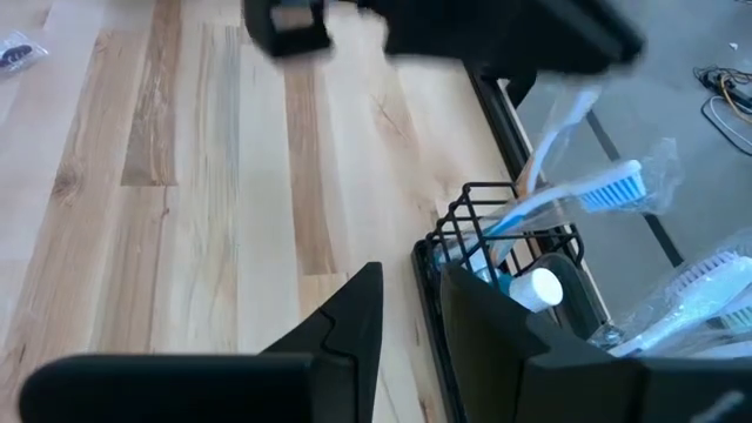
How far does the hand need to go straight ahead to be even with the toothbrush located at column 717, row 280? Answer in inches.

The along-axis distance from the fingertips to the toothbrush located at column 717, row 280 works out to 1.2 in.

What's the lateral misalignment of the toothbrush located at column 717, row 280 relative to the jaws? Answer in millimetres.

The left/right gap between the gripper fingers and the toothbrush located at column 717, row 280 measures 119 mm to the right.

